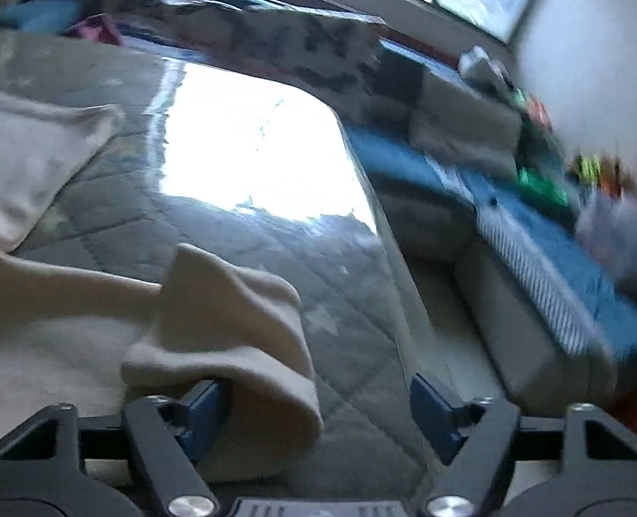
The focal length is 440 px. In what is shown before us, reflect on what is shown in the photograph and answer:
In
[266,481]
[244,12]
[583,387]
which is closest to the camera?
[266,481]

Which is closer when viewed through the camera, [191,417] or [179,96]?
[191,417]

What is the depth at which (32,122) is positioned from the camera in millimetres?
268

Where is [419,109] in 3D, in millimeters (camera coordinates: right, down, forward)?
(475, -706, 1974)

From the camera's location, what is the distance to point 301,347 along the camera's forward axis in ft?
0.522

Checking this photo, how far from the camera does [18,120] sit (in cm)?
26.4

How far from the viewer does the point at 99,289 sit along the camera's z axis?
0.553 ft

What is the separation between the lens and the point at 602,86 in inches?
74.43

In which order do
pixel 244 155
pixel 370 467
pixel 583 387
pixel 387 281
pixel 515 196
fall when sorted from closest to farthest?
pixel 370 467 < pixel 387 281 < pixel 244 155 < pixel 583 387 < pixel 515 196

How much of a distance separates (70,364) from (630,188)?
222.8 cm

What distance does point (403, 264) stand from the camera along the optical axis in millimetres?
314

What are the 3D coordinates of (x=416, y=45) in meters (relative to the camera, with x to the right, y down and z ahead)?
(0.556, -1.223, 2.294)

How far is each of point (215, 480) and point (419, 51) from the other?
259.4 centimetres

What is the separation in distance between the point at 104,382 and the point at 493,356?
4.817 feet

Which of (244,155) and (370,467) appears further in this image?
(244,155)

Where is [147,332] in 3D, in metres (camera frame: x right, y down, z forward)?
(-0.065, 0.028, 0.158)

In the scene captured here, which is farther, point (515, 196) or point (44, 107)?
point (515, 196)

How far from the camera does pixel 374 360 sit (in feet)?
0.730

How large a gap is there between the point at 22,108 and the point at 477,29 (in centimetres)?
297.3

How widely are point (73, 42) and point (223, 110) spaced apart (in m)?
0.274

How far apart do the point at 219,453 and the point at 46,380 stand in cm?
7.0

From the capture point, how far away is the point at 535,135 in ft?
6.895

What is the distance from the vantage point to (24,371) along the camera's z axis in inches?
5.20
